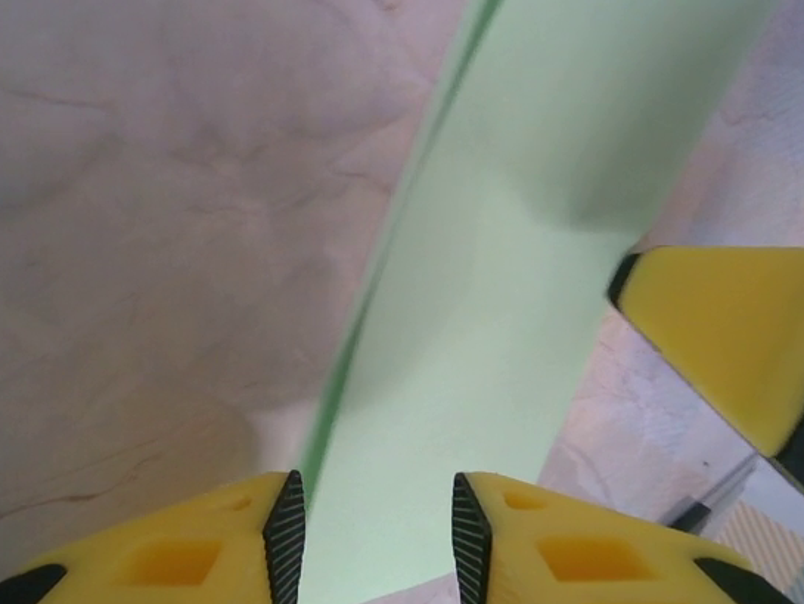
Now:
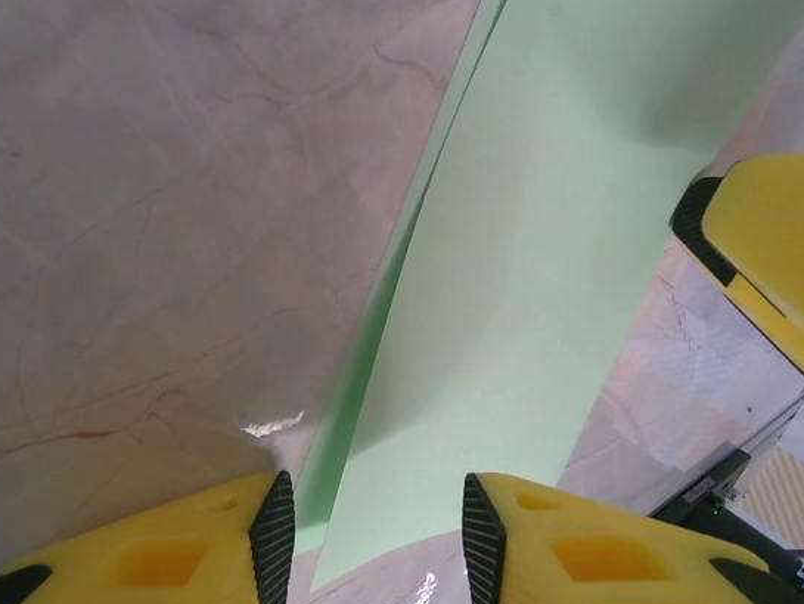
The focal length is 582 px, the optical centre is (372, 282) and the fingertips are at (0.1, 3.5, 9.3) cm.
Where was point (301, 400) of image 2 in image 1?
[269, 461]
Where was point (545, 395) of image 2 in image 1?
[502, 451]
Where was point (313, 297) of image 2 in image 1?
[280, 369]
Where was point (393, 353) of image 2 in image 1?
[353, 414]
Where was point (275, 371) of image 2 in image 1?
[245, 435]
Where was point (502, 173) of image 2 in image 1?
[447, 256]
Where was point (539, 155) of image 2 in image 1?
[479, 241]
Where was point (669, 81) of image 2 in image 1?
[593, 175]
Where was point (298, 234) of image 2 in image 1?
[266, 317]
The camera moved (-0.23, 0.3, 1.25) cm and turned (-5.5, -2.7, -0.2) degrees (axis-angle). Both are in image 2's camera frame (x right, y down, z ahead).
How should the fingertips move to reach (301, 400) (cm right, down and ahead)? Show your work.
In image 1: (269, 461)
Lens distortion: small
With the camera's turn undone = (269, 461) rotated by (5.5, 2.7, 0.2) degrees = (299, 400)
Parallax in x = 299 - 301 = -2 px, too small to triangulate
Depth ≈ 8.8 cm
Right of the camera = (x - centre x) × depth / focal length = (301 - 372) × 8.8 / 582 = -1.1 cm
Down from the camera = (y - centre y) × depth / focal length = (400 - 282) × 8.8 / 582 = 1.8 cm
Offset = (right, down, depth) - fingertips = (-1.1, 1.8, 8.8) - (0.1, 3.5, 9.3) = (-1.2, -1.7, -0.5) cm
Between the fingers? maybe
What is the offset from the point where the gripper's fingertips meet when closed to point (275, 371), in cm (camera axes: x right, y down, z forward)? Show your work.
In image 1: (245, 435)
Lens distortion: small
With the camera's turn undone = (245, 435) rotated by (5.5, 2.7, 0.2) degrees = (275, 375)
Parallax in y = 375 - 371 = 4 px, too small to triangulate
Depth ≈ 8.2 cm
Right of the camera = (x - centre x) × depth / focal length = (275 - 372) × 8.2 / 582 = -1.4 cm
Down from the camera = (y - centre y) × depth / focal length = (371 - 282) × 8.2 / 582 = 1.3 cm
Offset = (right, down, depth) - fingertips = (-1.4, 1.3, 8.2) - (0.1, 3.5, 9.3) = (-1.5, -2.2, -1.1) cm
Between the fingers? no
